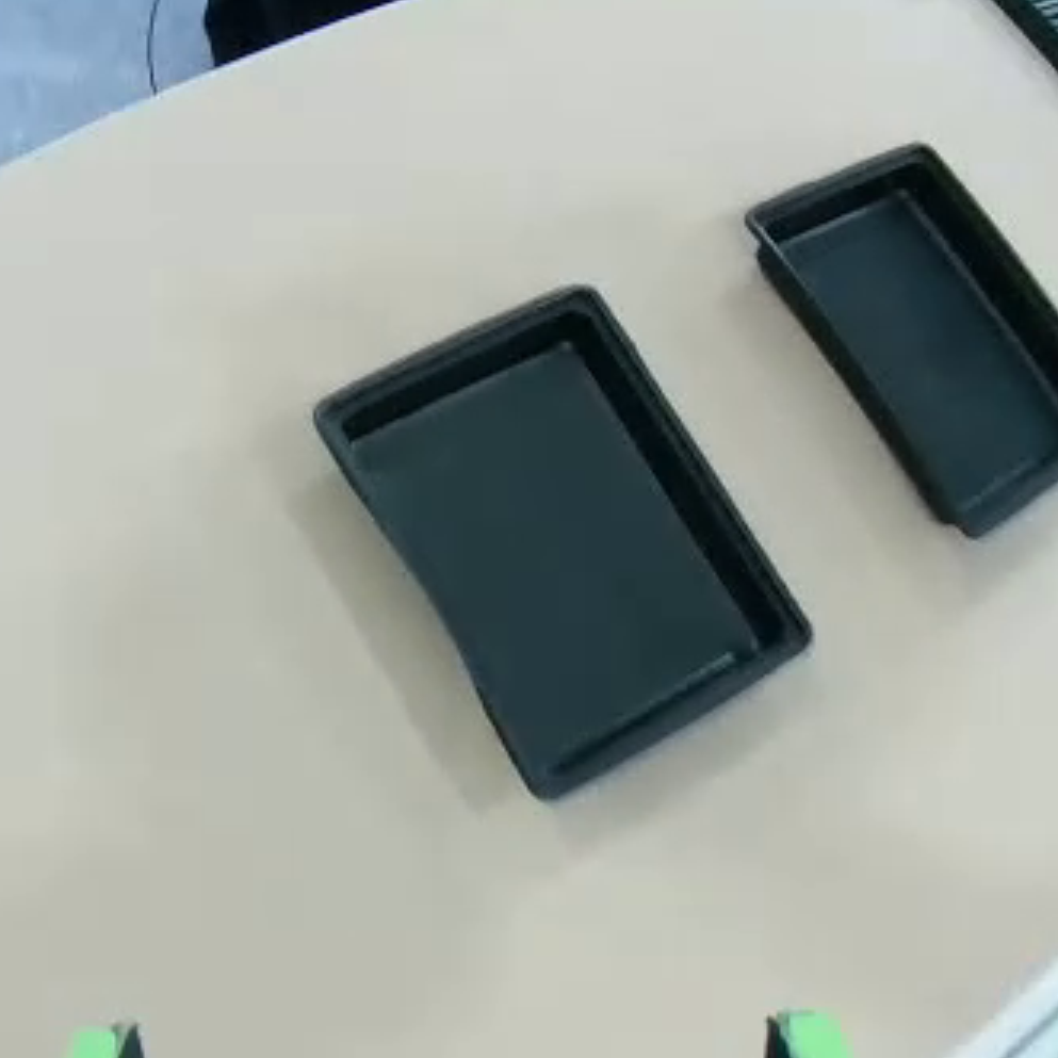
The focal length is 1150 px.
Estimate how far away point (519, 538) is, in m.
0.490
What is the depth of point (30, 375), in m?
0.478
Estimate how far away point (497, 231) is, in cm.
52.0
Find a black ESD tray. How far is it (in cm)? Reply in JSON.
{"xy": [525, 465], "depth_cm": 49.6}
